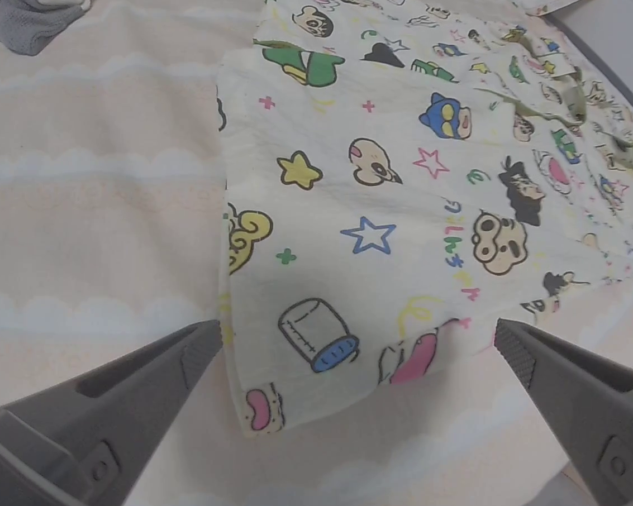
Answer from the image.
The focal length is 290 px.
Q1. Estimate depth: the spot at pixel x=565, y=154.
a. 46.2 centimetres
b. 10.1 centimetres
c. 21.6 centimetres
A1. c

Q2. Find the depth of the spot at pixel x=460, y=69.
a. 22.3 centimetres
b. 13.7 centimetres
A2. a

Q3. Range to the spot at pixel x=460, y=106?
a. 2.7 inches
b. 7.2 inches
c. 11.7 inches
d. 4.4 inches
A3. b

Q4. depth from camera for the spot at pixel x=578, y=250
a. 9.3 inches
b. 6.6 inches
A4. b

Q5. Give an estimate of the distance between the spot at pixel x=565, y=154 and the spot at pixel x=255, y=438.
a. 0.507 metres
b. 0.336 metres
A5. b

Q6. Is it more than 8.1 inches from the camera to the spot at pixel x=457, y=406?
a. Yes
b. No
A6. b

